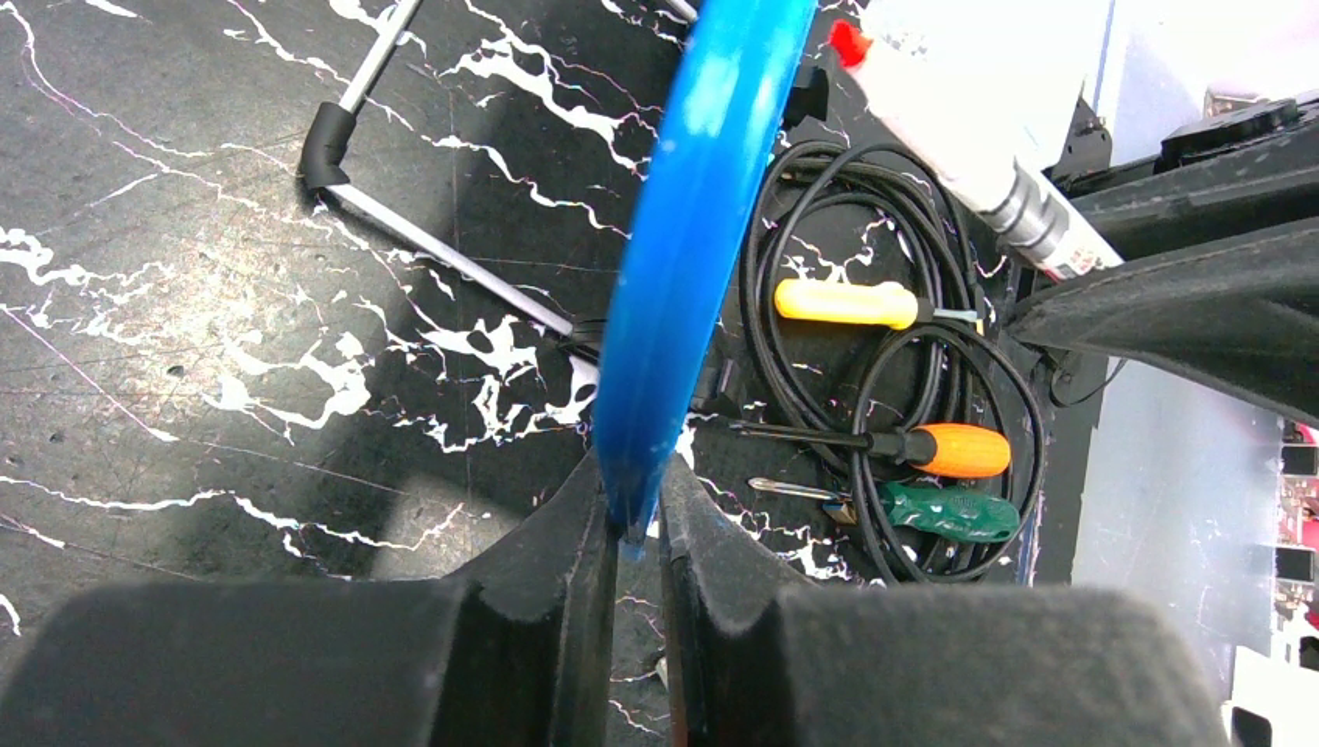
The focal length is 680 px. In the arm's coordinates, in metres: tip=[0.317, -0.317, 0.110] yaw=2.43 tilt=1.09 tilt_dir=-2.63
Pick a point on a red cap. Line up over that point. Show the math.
Red cap: at (850, 42)
Where the gripper would land: (487, 457)
Error right in the picture ~ -0.023 m (measured parallel to the ground, though from here the point appears right of the landing spot)
Error up in the picture ~ 0.048 m
Picture right, in the arm's axes = (cos(yaw), sin(yaw)) = (cos(2.43), sin(2.43)) = (-0.757, 0.653)
Picture up, in the arm's axes = (-sin(yaw), cos(yaw)) = (-0.653, -0.757)
Move = error right * picture right + error up * picture up = -0.023 * (-0.757, 0.653) + 0.048 * (-0.653, -0.757) = (-0.014, -0.051) m
Target = tip + move = (0.317, -0.317) + (-0.014, -0.051) = (0.303, -0.368) m
Length of the move = sqrt((-0.014)**2 + (-0.051)**2) = 0.053 m
Lined up already (within 0.02 m)? 0.053 >= 0.02, so no
